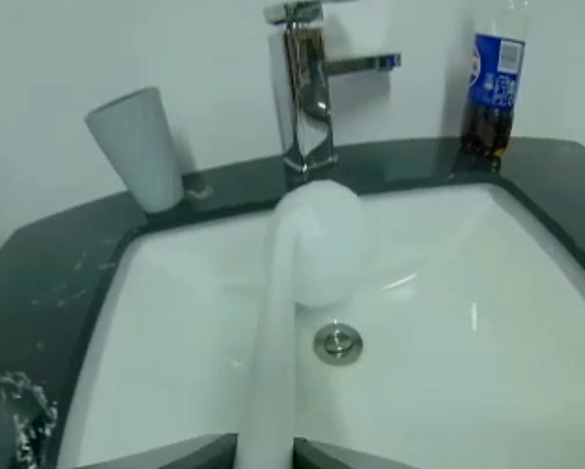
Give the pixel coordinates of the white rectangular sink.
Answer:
[520,374]

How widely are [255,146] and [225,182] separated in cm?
8.4

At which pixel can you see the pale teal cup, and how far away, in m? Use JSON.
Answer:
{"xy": [137, 148], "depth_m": 0.291}

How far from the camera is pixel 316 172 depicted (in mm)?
387

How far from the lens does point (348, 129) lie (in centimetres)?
45.2

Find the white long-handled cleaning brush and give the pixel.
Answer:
(281, 290)

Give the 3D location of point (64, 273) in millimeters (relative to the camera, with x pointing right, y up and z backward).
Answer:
(-278, -37, -282)

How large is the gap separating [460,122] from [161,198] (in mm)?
502

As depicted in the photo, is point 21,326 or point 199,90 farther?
point 199,90

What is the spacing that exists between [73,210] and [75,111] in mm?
164

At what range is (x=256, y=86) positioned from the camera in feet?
1.291

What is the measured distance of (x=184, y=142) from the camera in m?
0.414

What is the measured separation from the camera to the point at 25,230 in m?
0.385

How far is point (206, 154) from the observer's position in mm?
431

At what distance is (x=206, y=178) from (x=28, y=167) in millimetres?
304

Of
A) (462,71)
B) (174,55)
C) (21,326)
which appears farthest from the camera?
(462,71)

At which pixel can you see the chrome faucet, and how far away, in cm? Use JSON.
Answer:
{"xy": [309, 96], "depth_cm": 34.0}

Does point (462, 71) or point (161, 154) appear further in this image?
point (462, 71)

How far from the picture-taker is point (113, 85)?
0.341 meters

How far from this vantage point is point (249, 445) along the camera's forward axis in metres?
0.083

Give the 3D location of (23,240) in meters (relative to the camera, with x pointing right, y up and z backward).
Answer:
(-0.446, 0.012, -0.359)
